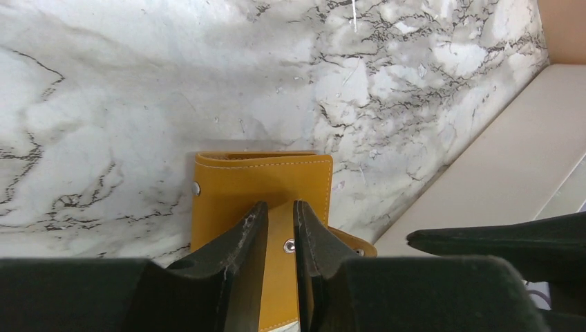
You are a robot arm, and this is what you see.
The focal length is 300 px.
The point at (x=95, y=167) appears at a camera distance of 11.8 centimetres.
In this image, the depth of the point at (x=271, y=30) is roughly 14.0 centimetres.
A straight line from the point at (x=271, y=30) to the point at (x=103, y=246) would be 12.3 centimetres long.
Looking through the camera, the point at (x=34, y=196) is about 11.0 centimetres away.
